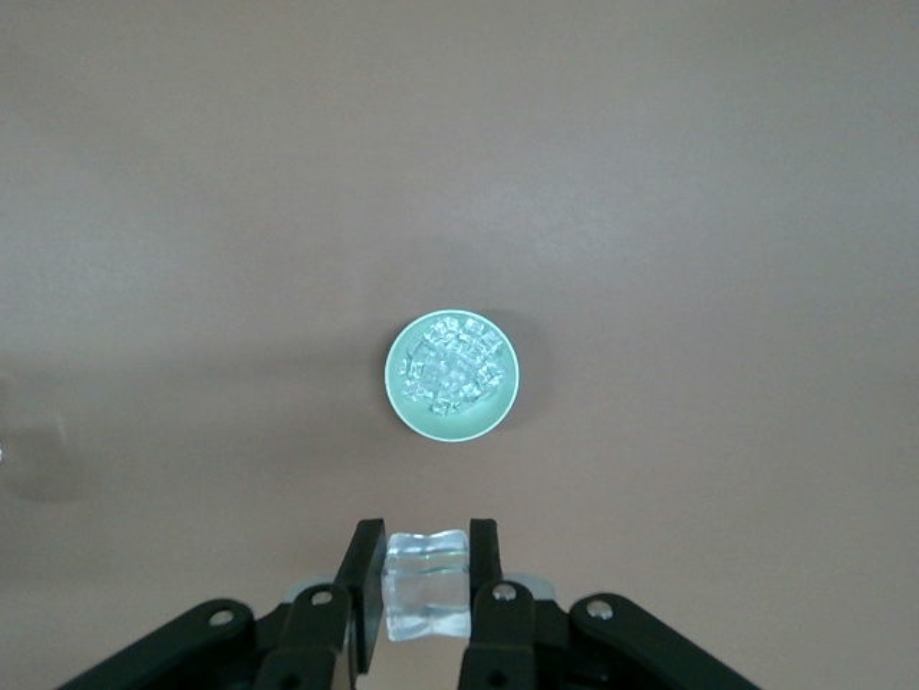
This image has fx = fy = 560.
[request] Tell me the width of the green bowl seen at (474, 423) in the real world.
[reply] I'd estimate 13.6 cm.
